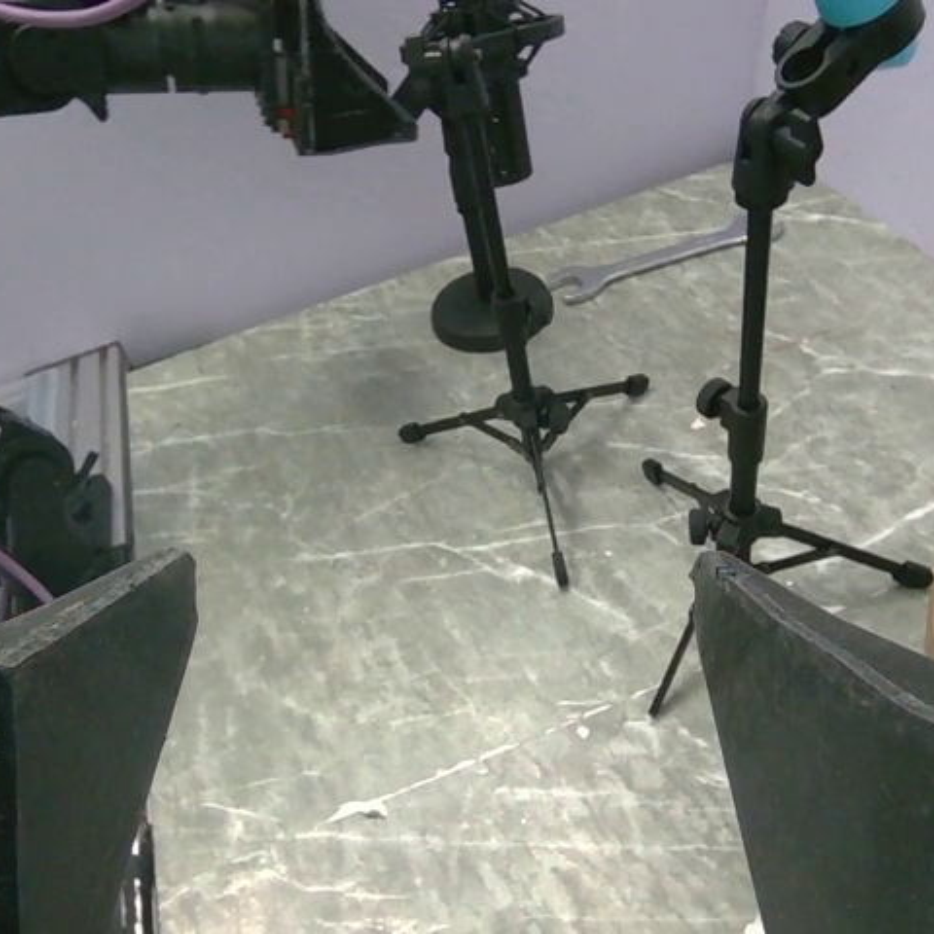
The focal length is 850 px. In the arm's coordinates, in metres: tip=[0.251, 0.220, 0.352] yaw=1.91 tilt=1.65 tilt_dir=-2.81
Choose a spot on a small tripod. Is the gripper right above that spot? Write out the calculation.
Small tripod: pixel (483, 121)
Where the gripper would land: below the image
Offset right in the image ≈ -0.005 m
Offset up in the image ≈ 0.368 m
Image right, in the arm's axes = (cos(yaw), sin(yaw)) = (cos(1.91), sin(1.91)) = (-0.333, 0.943)
Image up, in the arm's axes = (-sin(yaw), cos(yaw)) = (-0.943, -0.333)
Move = offset right × image right + offset up × image up = -0.005 × (-0.333, 0.943) + 0.368 × (-0.943, -0.333) = (-0.345, -0.127) m
Goal = tip + move = (0.251, 0.220) + (-0.345, -0.127) = (-0.094, 0.093) m
Length of the move = √((-0.345)² + (-0.127)²) = 0.368 m
Lined up (within 0.02 m)? 0.368 ≥ 0.02, so no
